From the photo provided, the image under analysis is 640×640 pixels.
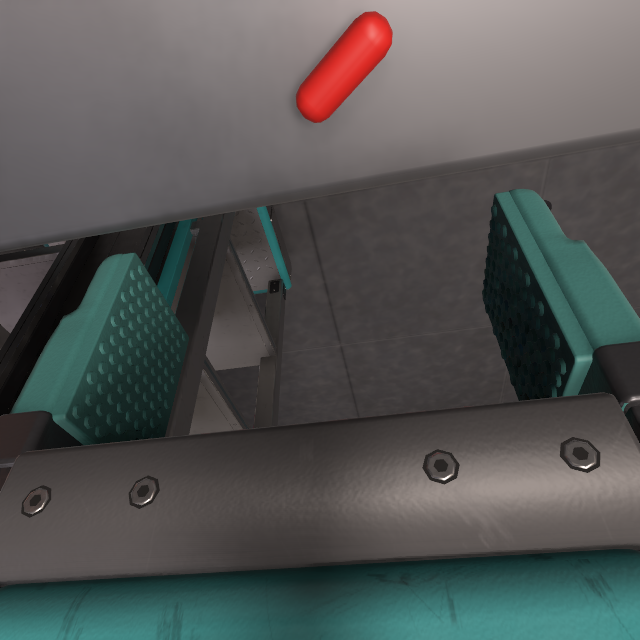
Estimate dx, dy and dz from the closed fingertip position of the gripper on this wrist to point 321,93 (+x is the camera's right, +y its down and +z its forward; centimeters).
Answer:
(0.1, -5.5, 0.4)

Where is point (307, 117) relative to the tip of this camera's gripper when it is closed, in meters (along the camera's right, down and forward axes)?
(-0.004, -0.051, 0.011)

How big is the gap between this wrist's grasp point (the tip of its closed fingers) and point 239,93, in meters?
0.069

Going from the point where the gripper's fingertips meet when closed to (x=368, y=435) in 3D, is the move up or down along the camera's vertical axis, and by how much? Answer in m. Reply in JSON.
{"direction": "down", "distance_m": 0.030}

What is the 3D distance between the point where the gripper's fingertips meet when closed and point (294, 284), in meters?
1.247

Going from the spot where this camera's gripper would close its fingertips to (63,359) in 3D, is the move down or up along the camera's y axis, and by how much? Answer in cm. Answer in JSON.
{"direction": "down", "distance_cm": 2.2}

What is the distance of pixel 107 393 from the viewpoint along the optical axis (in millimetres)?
103

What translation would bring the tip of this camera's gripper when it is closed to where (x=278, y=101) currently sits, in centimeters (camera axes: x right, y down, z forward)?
(-1.3, -6.0, 1.8)

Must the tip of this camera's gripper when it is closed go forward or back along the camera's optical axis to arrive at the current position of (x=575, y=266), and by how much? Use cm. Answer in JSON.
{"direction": "back", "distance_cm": 4.2}

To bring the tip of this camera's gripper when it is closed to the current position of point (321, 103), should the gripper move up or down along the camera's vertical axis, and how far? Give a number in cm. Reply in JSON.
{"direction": "up", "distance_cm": 5.3}

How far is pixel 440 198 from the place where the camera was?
1.152 meters

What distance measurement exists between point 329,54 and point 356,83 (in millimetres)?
11

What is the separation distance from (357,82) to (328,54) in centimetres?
1.1

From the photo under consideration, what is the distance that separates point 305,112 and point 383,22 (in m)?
0.032

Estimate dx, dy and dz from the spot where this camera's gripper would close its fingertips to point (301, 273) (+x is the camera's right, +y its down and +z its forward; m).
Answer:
(-0.055, -0.126, 1.207)

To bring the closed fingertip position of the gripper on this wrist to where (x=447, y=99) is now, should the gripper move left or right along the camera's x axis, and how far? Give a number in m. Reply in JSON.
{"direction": "right", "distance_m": 0.043}

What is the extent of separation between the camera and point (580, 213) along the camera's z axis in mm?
1189

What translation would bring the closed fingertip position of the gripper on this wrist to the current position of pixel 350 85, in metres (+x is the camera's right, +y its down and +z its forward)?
(0.010, -0.057, 0.003)

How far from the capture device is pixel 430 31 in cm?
13.4

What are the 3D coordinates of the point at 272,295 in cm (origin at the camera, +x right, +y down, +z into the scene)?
(-11.9, -6.2, 112.6)
